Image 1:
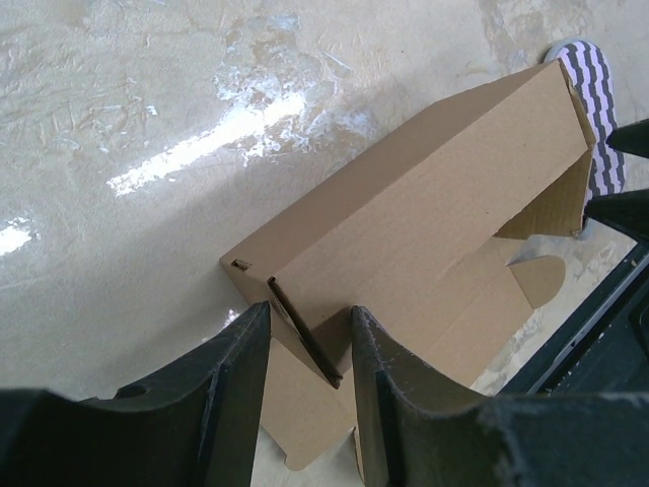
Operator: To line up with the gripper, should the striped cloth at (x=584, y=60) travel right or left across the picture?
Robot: Left.
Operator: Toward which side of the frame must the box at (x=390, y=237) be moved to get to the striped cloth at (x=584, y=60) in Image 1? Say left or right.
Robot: Right.
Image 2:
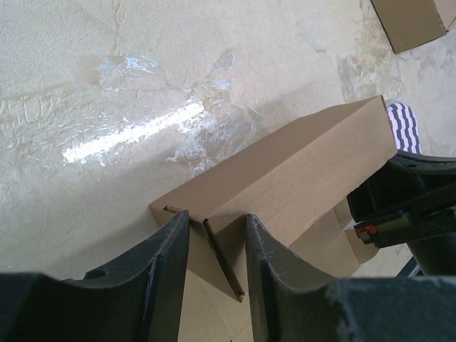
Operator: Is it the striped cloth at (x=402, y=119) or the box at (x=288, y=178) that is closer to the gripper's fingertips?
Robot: The box.
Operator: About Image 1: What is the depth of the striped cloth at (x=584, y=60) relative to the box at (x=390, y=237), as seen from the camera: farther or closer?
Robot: Farther.
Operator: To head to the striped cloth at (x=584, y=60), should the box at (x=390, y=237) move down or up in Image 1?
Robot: Up.
